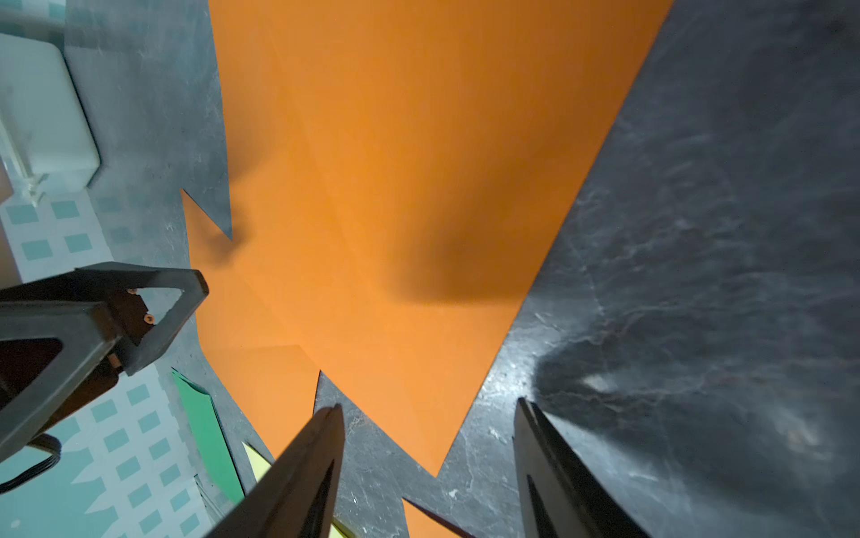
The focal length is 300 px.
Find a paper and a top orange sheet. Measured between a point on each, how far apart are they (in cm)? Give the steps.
Paper: at (198, 406), depth ≈ 43.4 cm
Top orange sheet: at (419, 122), depth ≈ 10.0 cm
Difference across the image ≈ 40.1 cm
Depth difference = 43.4 − 10.0 = 33.4 cm
Total distance = √(difference across the image² + depth difference²) = √(40.1² + 33.4²) = 52.2 cm
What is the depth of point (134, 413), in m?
0.617
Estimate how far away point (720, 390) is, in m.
0.071
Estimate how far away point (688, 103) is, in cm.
6.2
